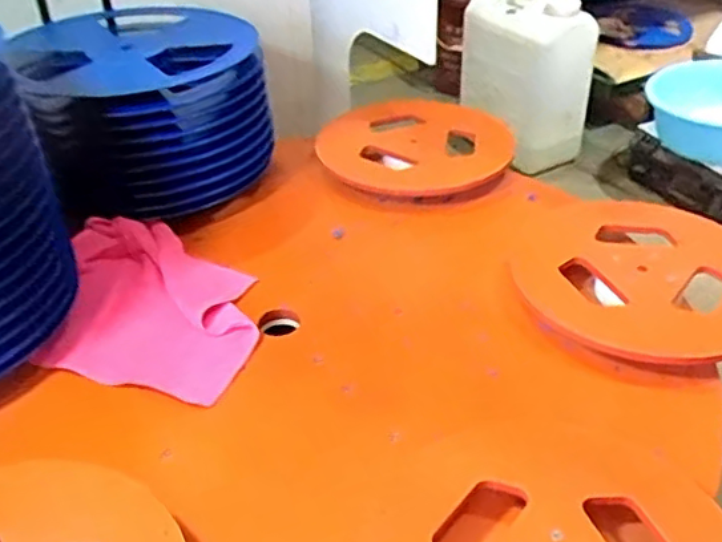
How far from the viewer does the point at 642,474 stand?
23.66 inches

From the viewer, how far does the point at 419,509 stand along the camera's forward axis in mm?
568

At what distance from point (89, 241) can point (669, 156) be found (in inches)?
54.19

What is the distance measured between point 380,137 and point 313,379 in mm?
445

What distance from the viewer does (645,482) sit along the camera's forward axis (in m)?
0.594

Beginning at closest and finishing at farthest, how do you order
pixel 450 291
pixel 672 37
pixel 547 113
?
pixel 450 291 < pixel 547 113 < pixel 672 37

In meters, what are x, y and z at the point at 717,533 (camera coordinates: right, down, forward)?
(0.263, 0.194, 0.553)

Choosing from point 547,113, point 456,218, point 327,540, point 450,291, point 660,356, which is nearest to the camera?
point 327,540

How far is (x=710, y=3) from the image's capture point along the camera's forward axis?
7.784 ft

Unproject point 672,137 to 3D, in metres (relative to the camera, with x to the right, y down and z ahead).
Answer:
(0.711, -0.305, 1.719)

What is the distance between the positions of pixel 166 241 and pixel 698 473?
0.605 meters

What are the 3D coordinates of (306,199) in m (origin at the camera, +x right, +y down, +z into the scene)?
(-0.070, -0.091, 0.968)

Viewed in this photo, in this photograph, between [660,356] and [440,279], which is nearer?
[660,356]

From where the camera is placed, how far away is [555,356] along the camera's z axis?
71.9cm

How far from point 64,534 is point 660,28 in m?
2.008

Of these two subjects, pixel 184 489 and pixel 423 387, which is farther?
pixel 423 387

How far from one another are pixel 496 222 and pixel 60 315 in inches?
19.77

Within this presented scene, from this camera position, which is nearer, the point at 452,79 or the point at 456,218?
the point at 456,218

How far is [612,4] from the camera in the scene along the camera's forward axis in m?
2.147

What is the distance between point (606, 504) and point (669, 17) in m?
1.930

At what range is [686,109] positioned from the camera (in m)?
1.695

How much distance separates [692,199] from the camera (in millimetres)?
1726

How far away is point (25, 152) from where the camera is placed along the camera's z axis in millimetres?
716
